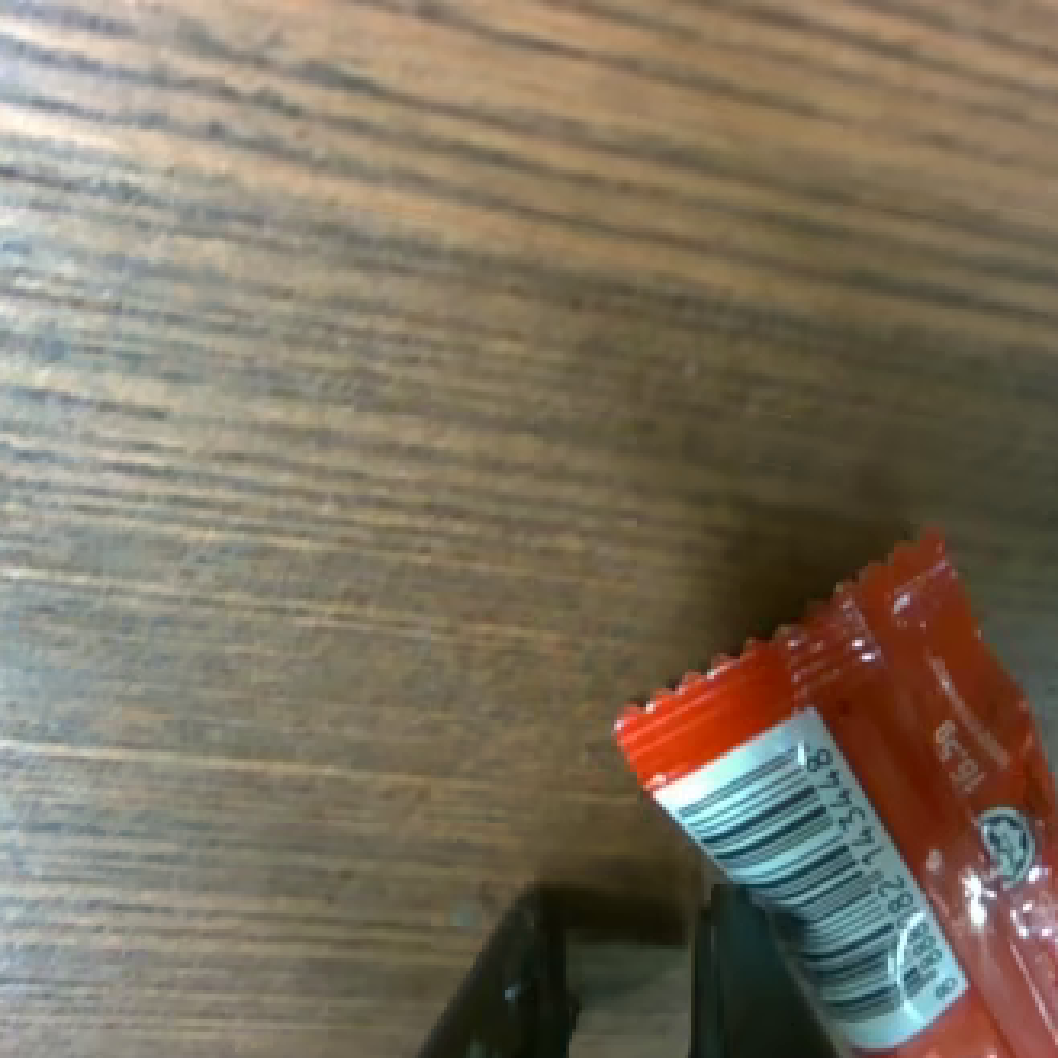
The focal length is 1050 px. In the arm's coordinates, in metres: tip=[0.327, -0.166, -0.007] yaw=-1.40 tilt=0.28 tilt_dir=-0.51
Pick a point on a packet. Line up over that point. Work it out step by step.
Packet: at (840, 757)
Where the gripper would land: (620, 919)
Offset right in the image ≈ 0.018 m
Offset up in the image ≈ 0.019 m
Image right, in the arm's axes = (cos(yaw), sin(yaw)) = (cos(-1.40), sin(-1.40)) = (0.170, -0.985)
Image up, in the arm's axes = (-sin(yaw), cos(yaw)) = (0.985, 0.170)
Move = offset right × image right + offset up × image up = 0.018 × (0.170, -0.985) + 0.019 × (0.985, 0.170) = (0.022, -0.014) m
Target = tip + move = (0.327, -0.166) + (0.022, -0.014) = (0.349, -0.180) m
Length of the move = √(0.022² + (-0.014)²) = 0.026 m
Lined up before moving (within 0.02 m)? 0.026 ≥ 0.02, so no
